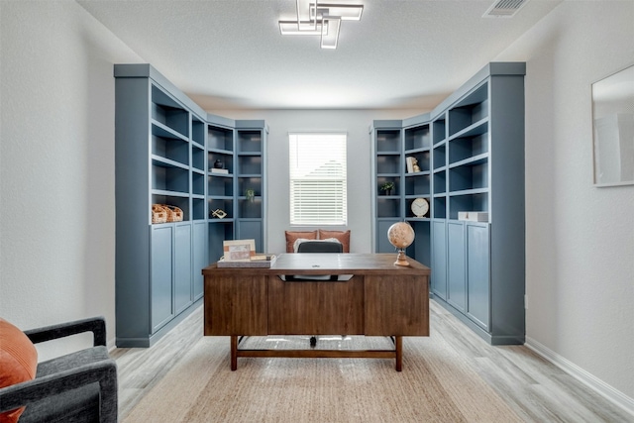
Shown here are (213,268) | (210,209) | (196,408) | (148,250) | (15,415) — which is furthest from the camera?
(210,209)

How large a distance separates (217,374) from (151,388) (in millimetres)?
442

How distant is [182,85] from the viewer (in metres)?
4.13

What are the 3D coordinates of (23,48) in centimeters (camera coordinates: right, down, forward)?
(-187, -104, 203)

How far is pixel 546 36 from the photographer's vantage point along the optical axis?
267 centimetres

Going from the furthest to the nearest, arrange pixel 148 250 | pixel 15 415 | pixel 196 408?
pixel 148 250 → pixel 196 408 → pixel 15 415

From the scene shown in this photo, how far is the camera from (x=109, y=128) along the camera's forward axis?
285 cm

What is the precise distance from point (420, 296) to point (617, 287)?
3.92 ft

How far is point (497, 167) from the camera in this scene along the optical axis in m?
2.91

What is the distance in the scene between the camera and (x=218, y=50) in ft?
10.4

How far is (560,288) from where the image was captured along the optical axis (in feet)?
8.25

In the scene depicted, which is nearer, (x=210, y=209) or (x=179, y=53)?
(x=179, y=53)

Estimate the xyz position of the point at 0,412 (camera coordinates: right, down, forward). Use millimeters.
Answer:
(-1060, 673, 1066)

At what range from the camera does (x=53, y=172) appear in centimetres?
227

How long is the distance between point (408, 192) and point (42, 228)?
4.35 m

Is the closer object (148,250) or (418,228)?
(148,250)

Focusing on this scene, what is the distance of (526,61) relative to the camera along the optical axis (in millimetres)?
2910

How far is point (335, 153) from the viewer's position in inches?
202

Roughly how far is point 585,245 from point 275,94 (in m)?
3.75

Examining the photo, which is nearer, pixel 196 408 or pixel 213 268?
pixel 196 408

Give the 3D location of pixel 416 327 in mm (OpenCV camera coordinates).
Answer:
(725, 844, 2318)

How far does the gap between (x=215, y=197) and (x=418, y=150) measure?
9.78 ft

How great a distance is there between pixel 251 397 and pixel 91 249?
70.9 inches
